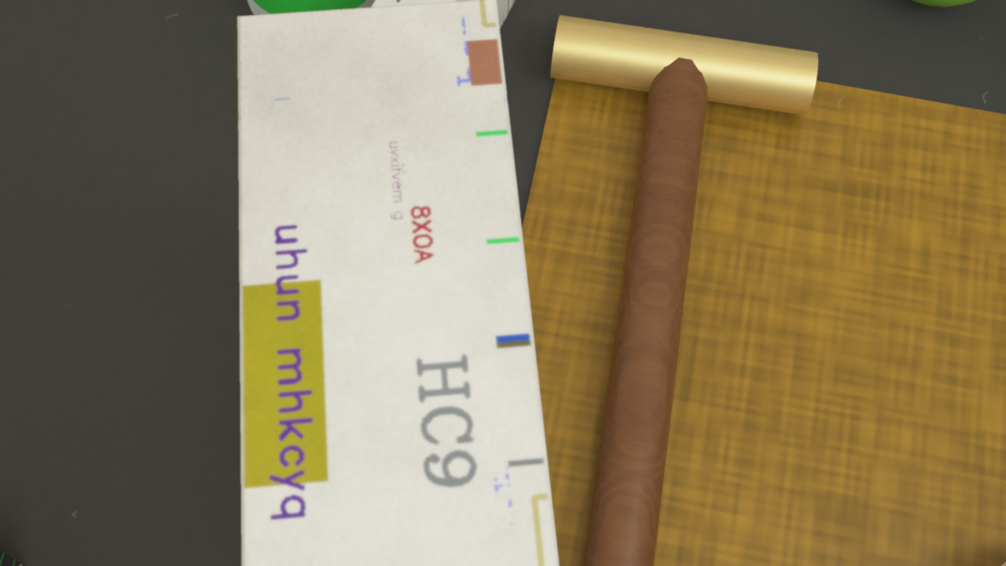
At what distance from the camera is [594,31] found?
52.6 cm

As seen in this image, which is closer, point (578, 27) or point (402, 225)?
point (402, 225)

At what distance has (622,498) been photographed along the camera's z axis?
44.5 centimetres

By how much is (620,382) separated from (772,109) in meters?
0.148

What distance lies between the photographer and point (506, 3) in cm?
55.2

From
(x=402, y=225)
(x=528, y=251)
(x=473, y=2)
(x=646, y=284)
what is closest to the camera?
(x=402, y=225)

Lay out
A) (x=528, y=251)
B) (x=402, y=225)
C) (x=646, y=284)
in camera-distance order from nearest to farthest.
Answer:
1. (x=402, y=225)
2. (x=646, y=284)
3. (x=528, y=251)

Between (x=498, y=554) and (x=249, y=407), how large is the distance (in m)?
0.059

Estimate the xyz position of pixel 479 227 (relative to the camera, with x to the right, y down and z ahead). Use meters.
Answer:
(-0.005, -0.012, 0.271)

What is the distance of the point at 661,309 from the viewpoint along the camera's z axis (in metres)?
0.475

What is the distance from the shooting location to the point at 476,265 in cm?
26.7

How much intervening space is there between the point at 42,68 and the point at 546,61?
8.73 inches

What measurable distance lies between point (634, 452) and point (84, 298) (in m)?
0.229

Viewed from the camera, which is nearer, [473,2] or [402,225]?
[402,225]

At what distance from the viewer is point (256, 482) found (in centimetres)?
24.7

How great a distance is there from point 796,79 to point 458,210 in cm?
28.8

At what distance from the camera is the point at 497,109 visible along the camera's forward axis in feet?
0.930

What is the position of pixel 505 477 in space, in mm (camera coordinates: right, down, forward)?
(1, 39, 248)

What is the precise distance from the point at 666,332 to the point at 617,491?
0.215 feet

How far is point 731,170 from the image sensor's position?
20.84 inches

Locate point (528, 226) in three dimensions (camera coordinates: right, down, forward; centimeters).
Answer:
(1.1, -2.4, 51.7)

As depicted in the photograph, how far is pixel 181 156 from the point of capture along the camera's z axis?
531mm
